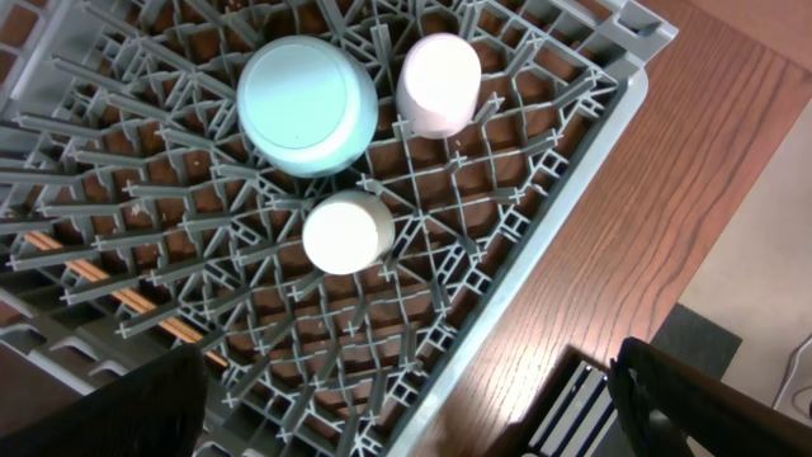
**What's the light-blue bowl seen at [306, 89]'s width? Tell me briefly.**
It measures about 0.114 m.

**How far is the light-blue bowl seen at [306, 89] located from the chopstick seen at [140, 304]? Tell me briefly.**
Around 0.282 m, point to point.

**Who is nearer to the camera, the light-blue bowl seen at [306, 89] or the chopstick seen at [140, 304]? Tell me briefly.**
It's the light-blue bowl.

